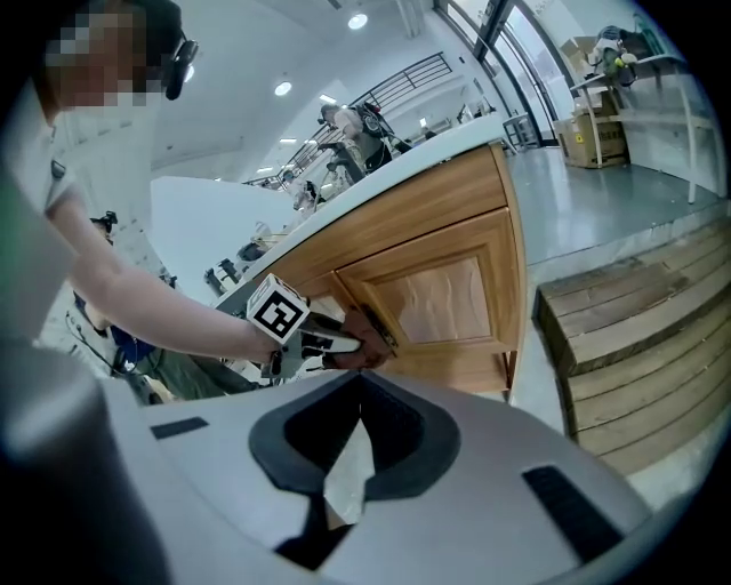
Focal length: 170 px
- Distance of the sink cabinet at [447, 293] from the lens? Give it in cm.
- 26.5 centimetres
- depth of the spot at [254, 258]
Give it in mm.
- 2786 millimetres
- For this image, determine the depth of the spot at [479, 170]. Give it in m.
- 0.147 metres
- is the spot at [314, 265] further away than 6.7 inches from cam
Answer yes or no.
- yes
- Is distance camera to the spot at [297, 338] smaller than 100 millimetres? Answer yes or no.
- no
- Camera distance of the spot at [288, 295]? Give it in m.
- 0.230 metres
